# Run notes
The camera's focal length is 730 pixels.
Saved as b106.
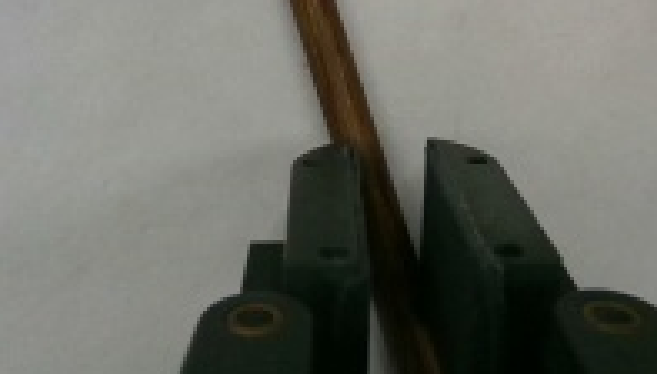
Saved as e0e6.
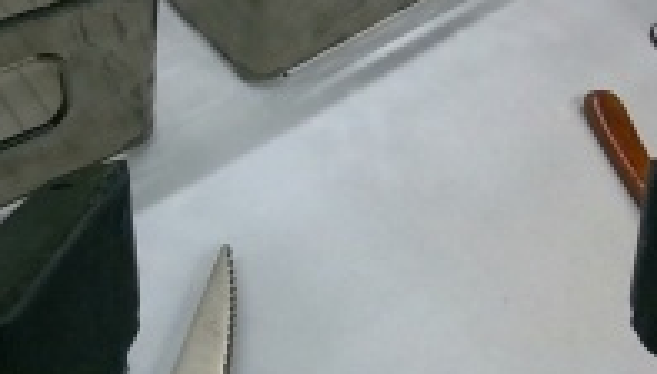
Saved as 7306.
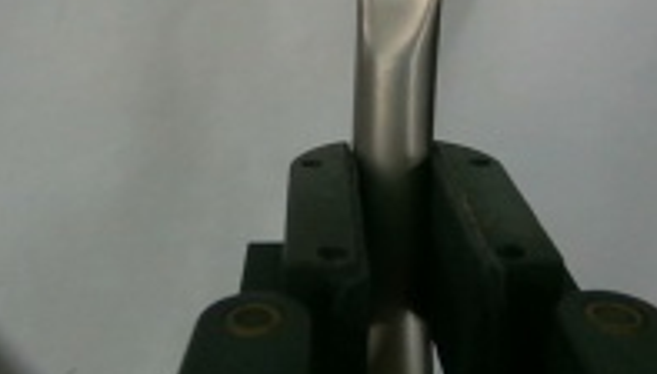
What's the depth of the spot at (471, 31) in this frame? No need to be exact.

151 millimeters

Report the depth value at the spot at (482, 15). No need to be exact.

151 millimeters

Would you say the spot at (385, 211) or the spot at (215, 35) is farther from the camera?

The spot at (215, 35)

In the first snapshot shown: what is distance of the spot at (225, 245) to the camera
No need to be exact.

111 millimeters

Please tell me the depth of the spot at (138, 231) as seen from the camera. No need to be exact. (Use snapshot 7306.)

147 millimeters

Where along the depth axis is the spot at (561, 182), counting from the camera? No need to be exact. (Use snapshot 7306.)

155 millimeters

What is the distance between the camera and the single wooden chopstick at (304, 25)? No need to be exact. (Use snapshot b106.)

112 millimeters

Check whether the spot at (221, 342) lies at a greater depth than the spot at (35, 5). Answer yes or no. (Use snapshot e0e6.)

No

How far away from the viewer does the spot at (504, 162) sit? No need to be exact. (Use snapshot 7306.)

154 millimeters

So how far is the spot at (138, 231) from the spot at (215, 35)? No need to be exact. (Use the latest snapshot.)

43 millimeters

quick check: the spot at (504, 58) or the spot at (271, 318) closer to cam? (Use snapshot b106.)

The spot at (271, 318)

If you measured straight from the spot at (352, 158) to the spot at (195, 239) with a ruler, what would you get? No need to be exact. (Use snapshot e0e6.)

67 millimeters

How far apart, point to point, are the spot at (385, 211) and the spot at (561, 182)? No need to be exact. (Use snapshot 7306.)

79 millimeters

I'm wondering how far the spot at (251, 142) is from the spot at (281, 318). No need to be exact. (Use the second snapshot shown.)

69 millimeters

